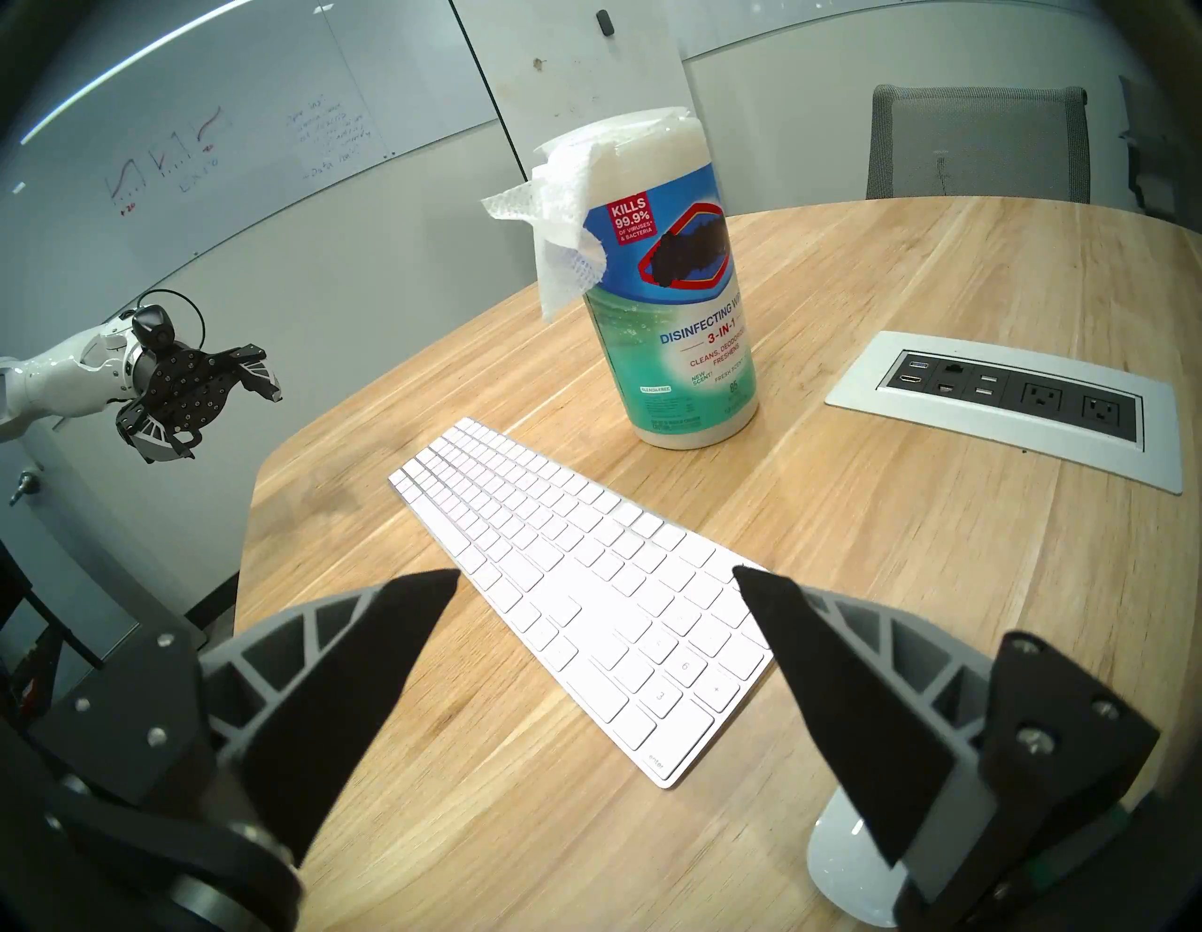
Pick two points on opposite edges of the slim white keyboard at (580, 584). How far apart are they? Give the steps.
Physical size ≈ 11.2 cm
Opposite edges: (521, 640), (655, 515)
Apparent size = sqrt((655 - 521)^2 + (640 - 515)^2) = 183 px
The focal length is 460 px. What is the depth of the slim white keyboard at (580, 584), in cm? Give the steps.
Depth = focal length * physical size / apparent size = 460 * 11.2 / 183 = 28.2 cm
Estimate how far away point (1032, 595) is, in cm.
17.7
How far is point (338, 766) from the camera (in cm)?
6.8
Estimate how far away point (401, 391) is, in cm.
71.7
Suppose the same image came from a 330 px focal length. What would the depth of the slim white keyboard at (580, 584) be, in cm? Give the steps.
Depth = focal length * physical size / apparent size = 330 * 11.2 / 183 = 20.2 cm
